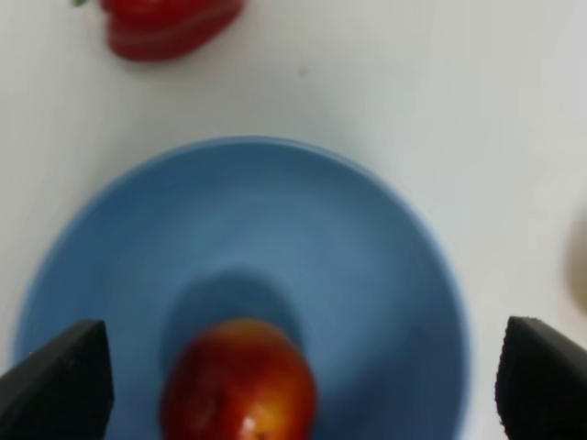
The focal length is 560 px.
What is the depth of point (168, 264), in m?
0.308
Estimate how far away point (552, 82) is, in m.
0.327
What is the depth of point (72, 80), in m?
0.353
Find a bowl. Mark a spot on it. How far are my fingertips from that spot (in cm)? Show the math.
Where the fingertips would meet: at (306, 359), depth ≈ 12.0 cm
Bowl: at (386, 247), depth ≈ 28.1 cm
Ahead = object depth - fingertip depth = 28.1 - 12.0 = 16.1 cm
Right of the fingertips ≈ 4.3 cm
Down from the fingertips ≈ -1.7 cm
Total distance = sqrt(ahead^2 + right^2 + down^2) = sqrt(16.1^2 + 4.3^2 + (-1.7)^2) = 16.8 cm
